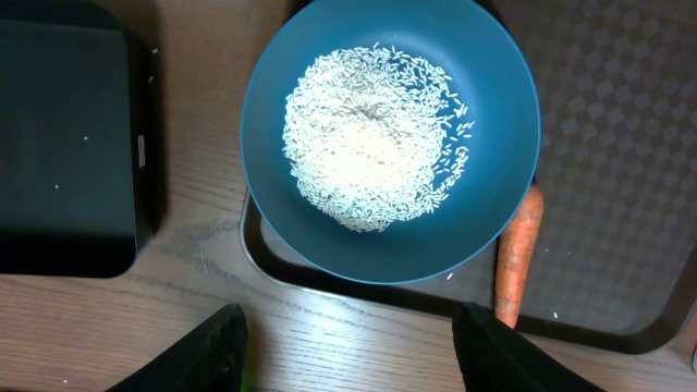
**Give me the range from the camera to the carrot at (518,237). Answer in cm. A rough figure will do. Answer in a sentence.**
The distance from the camera to the carrot at (518,237) is 28 centimeters.

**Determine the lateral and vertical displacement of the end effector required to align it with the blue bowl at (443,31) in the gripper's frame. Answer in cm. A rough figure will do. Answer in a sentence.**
To center the blue bowl at (443,31) on the tool axis, the gripper moves 7 centimeters right and 7 centimeters up.

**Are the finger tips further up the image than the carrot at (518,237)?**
No.

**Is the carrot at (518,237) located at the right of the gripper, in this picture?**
yes

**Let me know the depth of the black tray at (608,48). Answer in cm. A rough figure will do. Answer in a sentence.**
Seen from the camera, the black tray at (608,48) lies at a depth of 28 centimeters.

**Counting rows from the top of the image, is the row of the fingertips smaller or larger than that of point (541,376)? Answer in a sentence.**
The row number is smaller for the fingertips.

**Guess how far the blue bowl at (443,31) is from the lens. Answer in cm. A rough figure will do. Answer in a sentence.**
The camera is separated from the blue bowl at (443,31) by 25 centimeters.

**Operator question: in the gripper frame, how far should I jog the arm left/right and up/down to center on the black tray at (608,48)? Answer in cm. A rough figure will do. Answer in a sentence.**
The in-plane displacement from the gripper axis to the black tray at (608,48) amounts to 20 centimeters right and 6 centimeters up.

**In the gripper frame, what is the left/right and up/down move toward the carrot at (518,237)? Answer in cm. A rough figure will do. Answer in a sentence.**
Aligning the claw with the carrot at (518,237) in the end effector's frame takes 13 centimeters right and 8 centimeters down.

